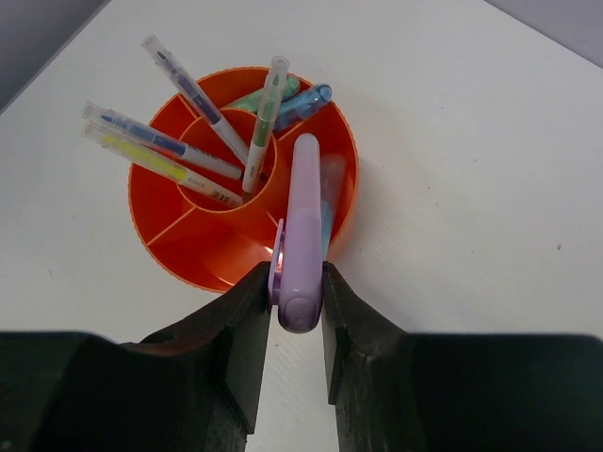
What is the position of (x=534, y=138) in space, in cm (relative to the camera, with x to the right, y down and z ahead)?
(18.5, -6.9, 30.1)

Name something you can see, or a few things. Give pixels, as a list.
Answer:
- organizer [203,268]

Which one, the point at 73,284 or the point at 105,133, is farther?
the point at 73,284

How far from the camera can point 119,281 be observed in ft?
1.070

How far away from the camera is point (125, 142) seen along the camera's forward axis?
0.566 feet

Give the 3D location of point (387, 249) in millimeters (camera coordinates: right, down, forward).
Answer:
(63, 21, 299)

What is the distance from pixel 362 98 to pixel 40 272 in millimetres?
336

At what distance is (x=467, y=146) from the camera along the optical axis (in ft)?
1.009

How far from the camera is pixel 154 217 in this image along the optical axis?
245 millimetres

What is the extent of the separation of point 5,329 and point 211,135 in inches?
11.30

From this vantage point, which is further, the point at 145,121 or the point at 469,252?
the point at 145,121

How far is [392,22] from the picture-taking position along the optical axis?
1.118 feet

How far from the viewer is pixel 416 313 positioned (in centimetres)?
28.6

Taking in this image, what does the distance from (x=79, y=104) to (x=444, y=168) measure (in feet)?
1.177

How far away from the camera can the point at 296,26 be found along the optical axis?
1.161 ft

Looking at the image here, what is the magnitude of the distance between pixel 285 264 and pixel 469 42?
0.994 feet

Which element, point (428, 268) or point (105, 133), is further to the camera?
point (428, 268)

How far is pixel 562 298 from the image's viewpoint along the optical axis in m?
0.274
